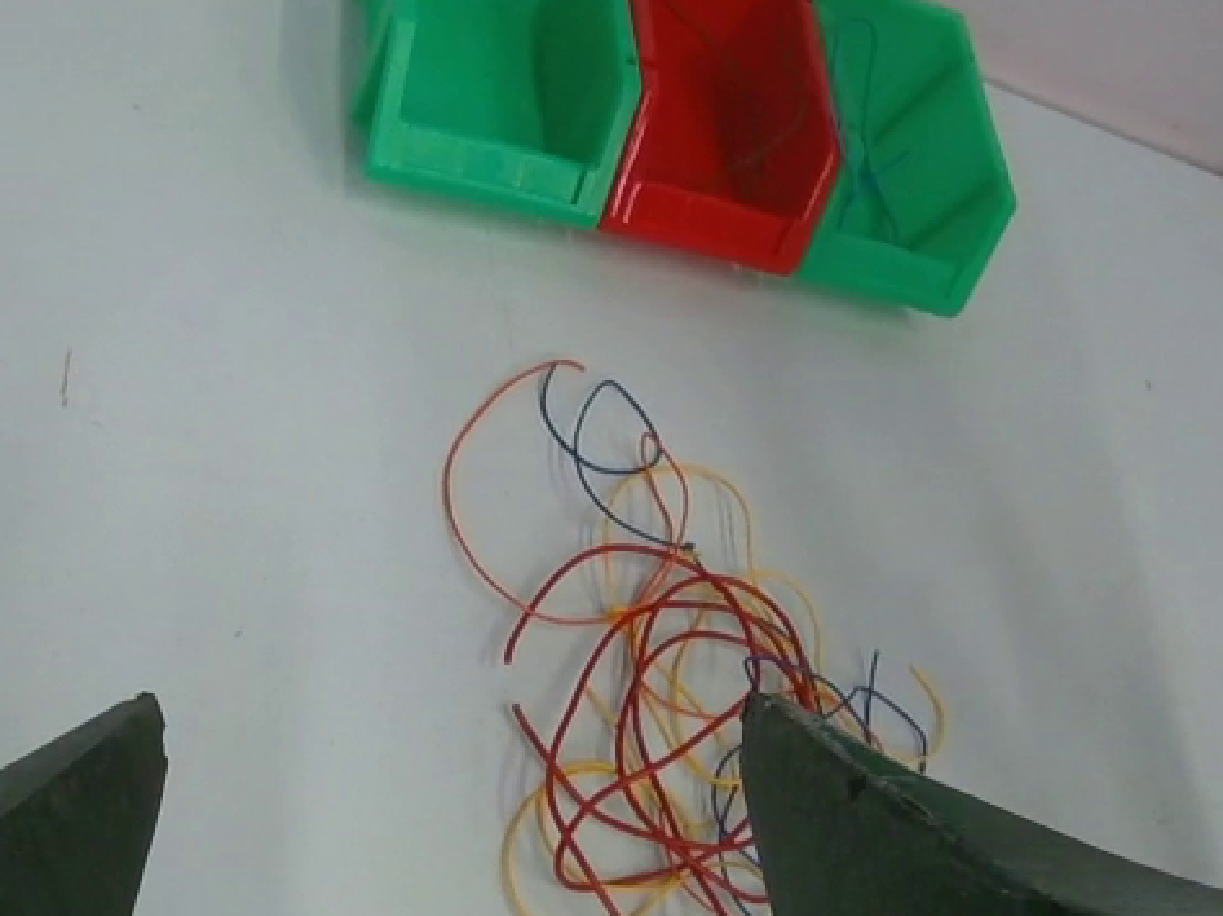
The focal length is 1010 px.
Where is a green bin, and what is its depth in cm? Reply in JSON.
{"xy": [500, 89], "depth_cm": 54.5}
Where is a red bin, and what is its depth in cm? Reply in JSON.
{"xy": [730, 161], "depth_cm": 59.5}
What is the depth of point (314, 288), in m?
0.463
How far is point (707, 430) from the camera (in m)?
0.525
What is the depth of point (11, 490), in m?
0.381
